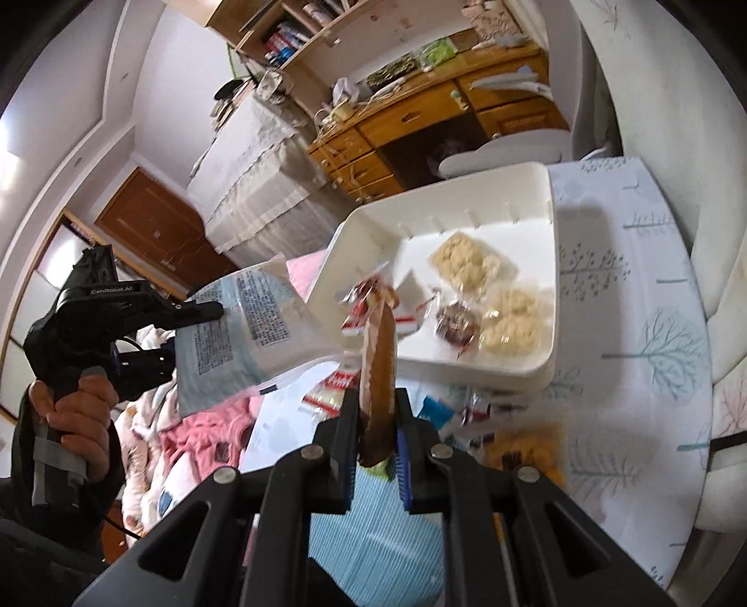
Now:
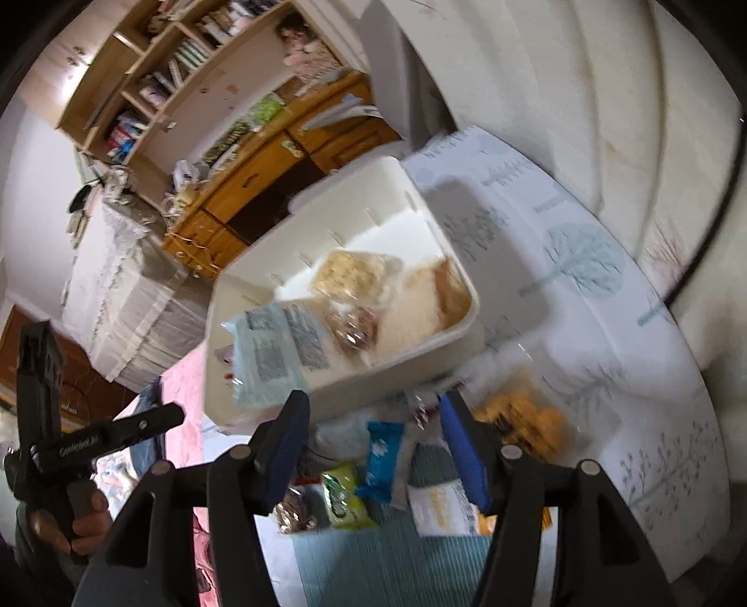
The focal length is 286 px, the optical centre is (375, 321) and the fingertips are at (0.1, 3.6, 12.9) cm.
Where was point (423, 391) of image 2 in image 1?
[479, 396]
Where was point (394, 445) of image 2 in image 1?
[437, 426]
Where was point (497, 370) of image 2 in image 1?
[543, 413]
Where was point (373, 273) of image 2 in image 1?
[485, 273]
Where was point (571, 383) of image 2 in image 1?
[594, 460]
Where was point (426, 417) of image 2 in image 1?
[471, 417]
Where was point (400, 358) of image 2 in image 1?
[471, 365]
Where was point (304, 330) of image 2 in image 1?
[411, 294]
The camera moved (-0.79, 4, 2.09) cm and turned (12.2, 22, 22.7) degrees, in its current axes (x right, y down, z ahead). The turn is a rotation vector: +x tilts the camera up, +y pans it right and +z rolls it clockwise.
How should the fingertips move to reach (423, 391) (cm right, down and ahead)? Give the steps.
Match in image 1: (479, 396)
Lens distortion: small
Without the rotation = (479, 396) rotated by (-12.2, -22, -22.7) degrees = (402, 430)
Parallax in y = 430 − 391 = 39 px
Pixels from centre = 430 − 321 = 109 px
Depth = (focal length × move down − pixels from centre × move ahead) ÷ parallax = (286 × 4 − 109 × 2.09) ÷ 39 = (1144 − 227.81) ÷ 39 = 916.19 ÷ 39 = 23.5 cm
Right of the camera ≈ 4.0 cm
Down from the camera ≈ 6.0 cm
Offset = (right, down, depth) − fingertips = (4.0, 6.0, 23.5) − (0.1, 3.6, 12.9) = (3.9, 2.4, 10.6) cm
Between the fingers? no
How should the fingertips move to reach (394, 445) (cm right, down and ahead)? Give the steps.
Match in image 1: (437, 426)
Lens distortion: too large to triangulate
Depth ≈ 23.5 cm
Right of the camera ≈ 1.7 cm
Down from the camera ≈ 11.0 cm
Offset = (right, down, depth) − fingertips = (1.7, 11.0, 23.5) − (0.1, 3.6, 12.9) = (1.6, 7.4, 10.6) cm
Between the fingers? no
